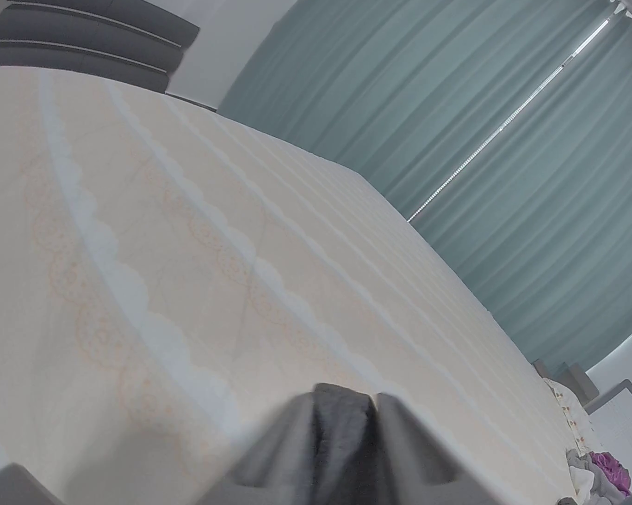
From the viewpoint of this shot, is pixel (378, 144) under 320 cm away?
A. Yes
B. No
A

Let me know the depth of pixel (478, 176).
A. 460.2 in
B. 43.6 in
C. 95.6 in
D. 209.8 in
B

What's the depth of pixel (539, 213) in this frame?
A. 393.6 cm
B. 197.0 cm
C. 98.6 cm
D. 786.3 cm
C

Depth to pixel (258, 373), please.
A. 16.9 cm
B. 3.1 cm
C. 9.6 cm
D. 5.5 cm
C

